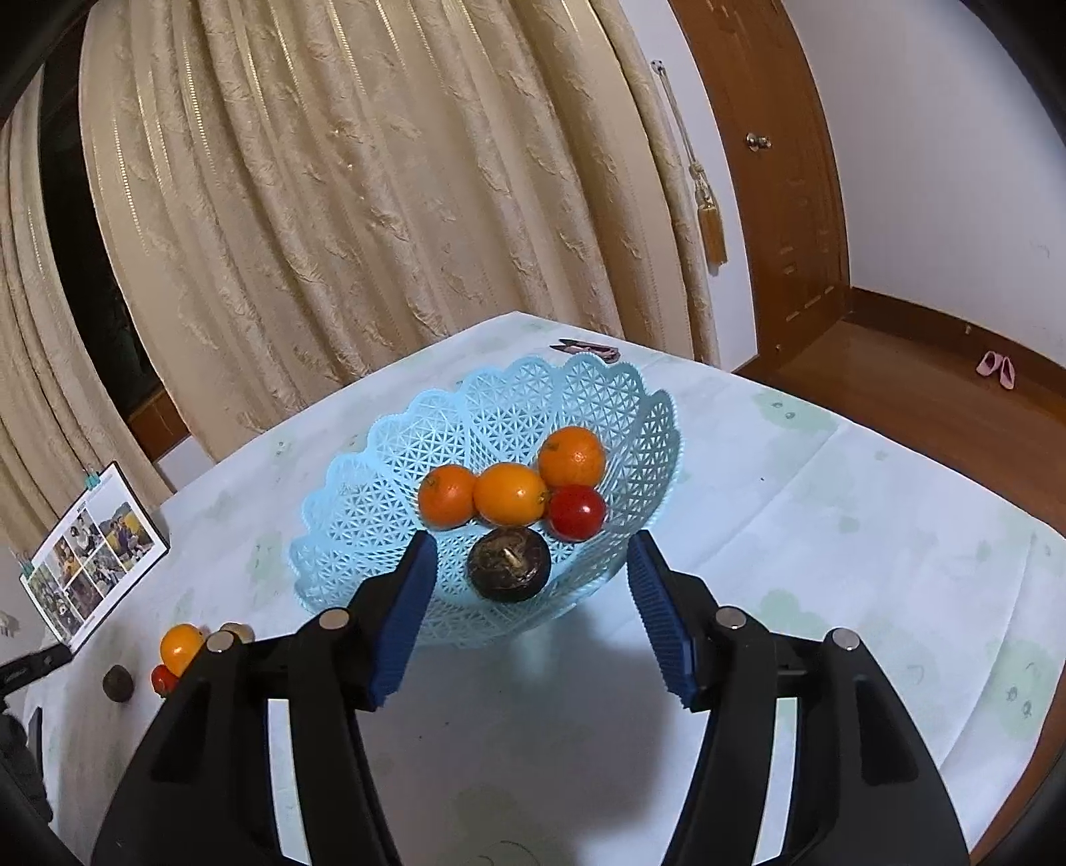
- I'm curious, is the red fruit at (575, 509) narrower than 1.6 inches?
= Yes.
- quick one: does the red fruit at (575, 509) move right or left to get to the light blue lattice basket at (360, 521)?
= left
